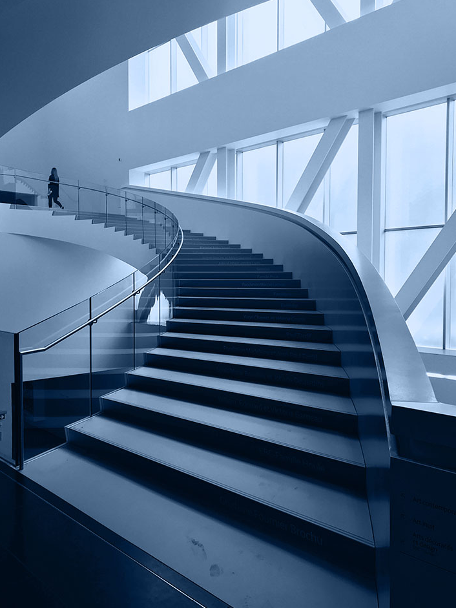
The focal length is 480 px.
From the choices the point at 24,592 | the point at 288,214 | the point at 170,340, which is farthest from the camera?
the point at 288,214

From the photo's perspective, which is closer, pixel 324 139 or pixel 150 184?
pixel 324 139

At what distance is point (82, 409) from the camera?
192 inches

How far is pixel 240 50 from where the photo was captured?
14305mm

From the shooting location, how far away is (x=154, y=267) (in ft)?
21.3

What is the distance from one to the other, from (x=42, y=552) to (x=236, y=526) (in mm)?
1171

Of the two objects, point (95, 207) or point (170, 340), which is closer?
point (170, 340)

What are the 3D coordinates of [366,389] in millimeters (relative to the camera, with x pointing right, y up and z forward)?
(905, -562, 3134)

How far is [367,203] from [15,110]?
7855mm

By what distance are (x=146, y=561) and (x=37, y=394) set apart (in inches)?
92.1

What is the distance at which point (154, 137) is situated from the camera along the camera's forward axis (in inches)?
634

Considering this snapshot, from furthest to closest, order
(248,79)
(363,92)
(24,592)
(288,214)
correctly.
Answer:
(248,79) → (363,92) → (288,214) → (24,592)

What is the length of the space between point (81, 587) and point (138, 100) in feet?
57.7

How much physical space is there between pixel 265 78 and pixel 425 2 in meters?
4.22

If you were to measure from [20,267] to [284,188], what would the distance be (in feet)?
26.4

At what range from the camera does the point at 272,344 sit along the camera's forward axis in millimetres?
5032

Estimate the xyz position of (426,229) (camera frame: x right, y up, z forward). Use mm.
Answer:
(4610, 1739, 11179)

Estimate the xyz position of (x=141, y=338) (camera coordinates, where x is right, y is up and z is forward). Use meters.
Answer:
(-1.04, -0.41, 5.73)

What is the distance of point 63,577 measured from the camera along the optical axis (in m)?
2.55

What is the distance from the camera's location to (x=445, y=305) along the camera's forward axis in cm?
1097

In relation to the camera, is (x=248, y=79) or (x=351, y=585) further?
(x=248, y=79)

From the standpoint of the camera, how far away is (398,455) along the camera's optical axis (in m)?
1.74

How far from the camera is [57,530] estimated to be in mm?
3024
